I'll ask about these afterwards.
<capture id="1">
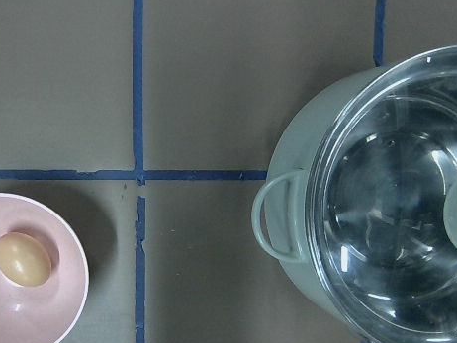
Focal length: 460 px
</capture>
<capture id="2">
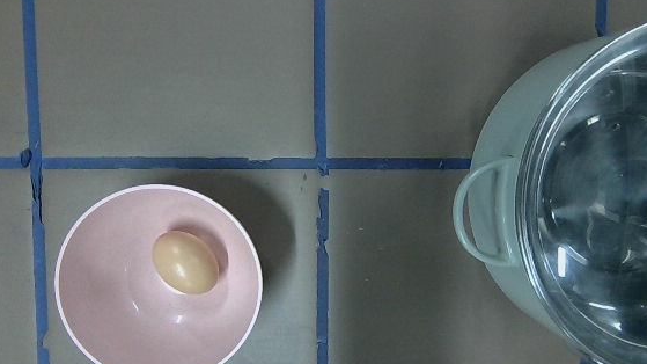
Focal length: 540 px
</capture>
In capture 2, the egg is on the left.
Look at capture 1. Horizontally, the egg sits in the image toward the left.
